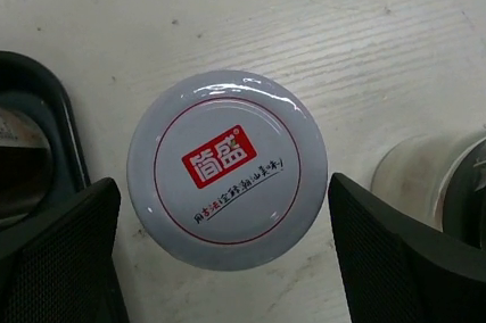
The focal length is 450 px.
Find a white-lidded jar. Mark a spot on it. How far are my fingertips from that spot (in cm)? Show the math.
Where the fingertips would meet: at (222, 186), depth ≈ 14.9 cm
White-lidded jar: at (227, 170), depth ≈ 13.5 cm
Forward = object depth - fingertip depth = 13.5 - 14.9 = -1.4 cm
Right of the fingertips ≈ 0.2 cm
Down from the fingertips ≈ -0.7 cm
Straight-line distance = √(forward² + right² + down²) = √((-1.4)² + 0.2² + (-0.7)²) = 1.6 cm
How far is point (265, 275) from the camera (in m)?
0.226
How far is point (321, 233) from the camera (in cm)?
22.7
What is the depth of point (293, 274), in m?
0.226
